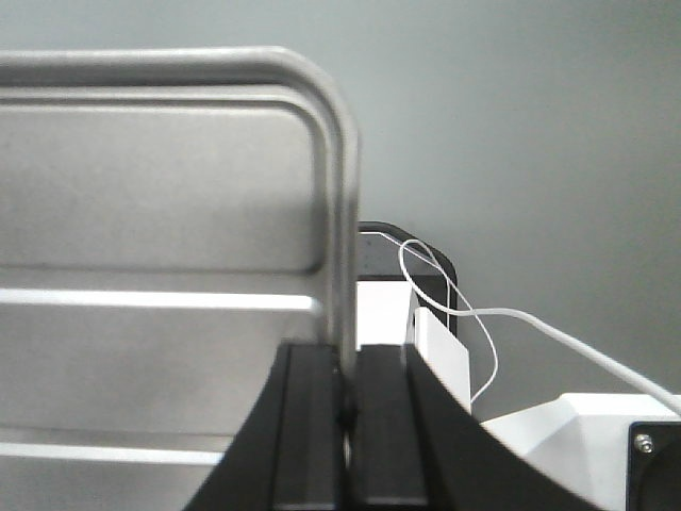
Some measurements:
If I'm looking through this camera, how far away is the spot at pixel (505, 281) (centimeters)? I'd estimate 112.6 centimeters.
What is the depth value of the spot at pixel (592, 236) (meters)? The camera is 1.023 meters from the spot at pixel (592, 236).
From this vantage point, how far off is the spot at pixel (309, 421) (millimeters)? Depth: 93 millimeters.
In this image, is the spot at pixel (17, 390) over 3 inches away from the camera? Yes
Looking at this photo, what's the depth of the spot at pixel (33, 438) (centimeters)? It's roughly 15.3 centimeters from the lens.
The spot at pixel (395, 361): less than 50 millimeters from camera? No
